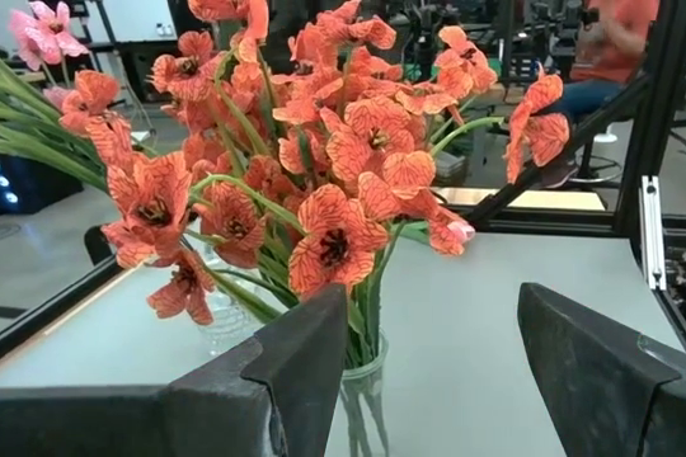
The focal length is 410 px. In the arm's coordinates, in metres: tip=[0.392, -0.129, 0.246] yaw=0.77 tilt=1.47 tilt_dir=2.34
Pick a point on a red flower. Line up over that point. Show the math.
Red flower: at (181, 296)
Going straight down, the gripper lands: below the picture
Offset right in the picture ~ -0.089 m
Offset up in the picture ~ 0.033 m
Picture right, in the arm's axes = (cos(yaw), sin(yaw)) = (cos(0.77), sin(0.77)) = (0.718, 0.696)
Picture up, in the arm's axes = (-sin(yaw), cos(yaw)) = (-0.696, 0.718)
Move = offset right * picture right + offset up * picture up = -0.089 * (0.718, 0.696) + 0.033 * (-0.696, 0.718) = (-0.087, -0.038) m
Target = tip + move = (0.392, -0.129) + (-0.087, -0.038) = (0.305, -0.167) m
Distance to move = sqrt((-0.087)**2 + (-0.038)**2) = 0.095 m
Lined up to begin with (within 0.02 m)? 0.095 >= 0.02, so no
